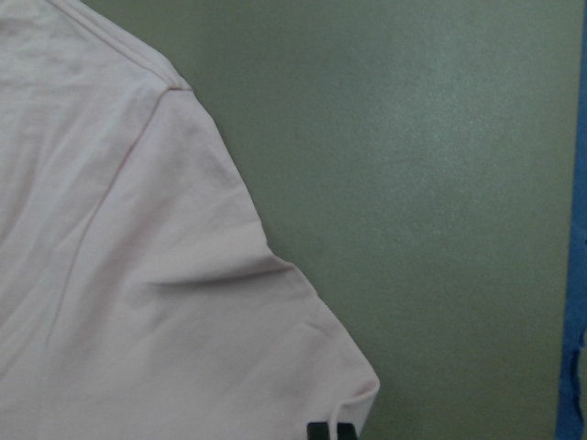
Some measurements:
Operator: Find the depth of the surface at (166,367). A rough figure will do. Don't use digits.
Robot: one hundred seventy-eight millimetres
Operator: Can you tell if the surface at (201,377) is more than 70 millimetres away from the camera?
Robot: yes
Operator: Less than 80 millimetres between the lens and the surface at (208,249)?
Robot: no
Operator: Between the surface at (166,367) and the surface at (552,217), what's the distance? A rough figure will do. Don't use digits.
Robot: one hundred seventy-six millimetres
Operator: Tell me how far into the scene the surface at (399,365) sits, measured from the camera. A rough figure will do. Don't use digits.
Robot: one hundred seventy-two millimetres
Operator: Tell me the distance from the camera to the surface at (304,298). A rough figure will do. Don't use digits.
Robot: one hundred eighty-one millimetres
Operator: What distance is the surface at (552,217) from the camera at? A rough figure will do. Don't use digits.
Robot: one hundred eighty-one millimetres
